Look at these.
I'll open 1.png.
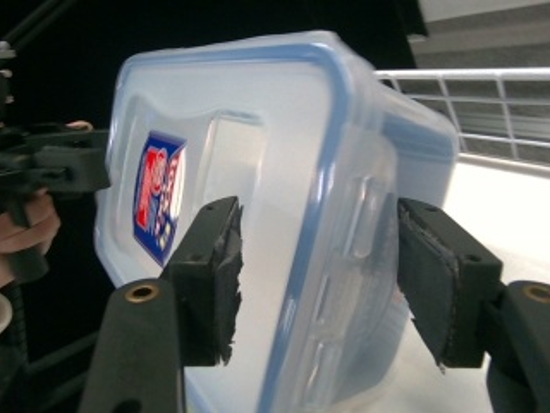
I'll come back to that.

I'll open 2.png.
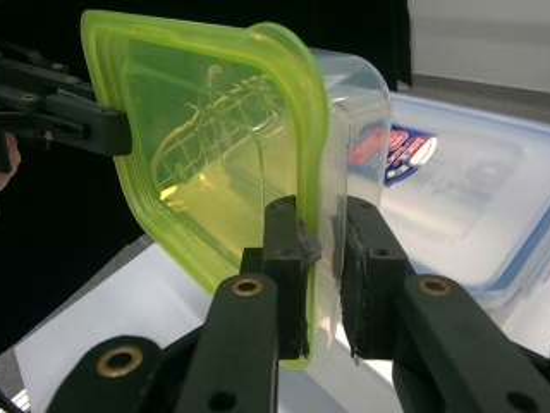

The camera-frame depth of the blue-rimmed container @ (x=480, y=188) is 0.189 m.
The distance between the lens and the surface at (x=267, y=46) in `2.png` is 0.088 m.
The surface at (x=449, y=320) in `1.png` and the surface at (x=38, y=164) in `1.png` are 0.229 m apart.
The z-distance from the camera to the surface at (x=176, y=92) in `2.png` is 0.172 m.
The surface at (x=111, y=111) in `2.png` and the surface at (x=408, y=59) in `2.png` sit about 1.944 m from each other.
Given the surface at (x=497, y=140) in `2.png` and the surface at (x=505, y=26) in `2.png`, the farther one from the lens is the surface at (x=505, y=26) in `2.png`.
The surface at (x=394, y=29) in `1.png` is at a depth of 1.579 m.
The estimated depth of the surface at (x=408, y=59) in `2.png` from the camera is 1.842 m.
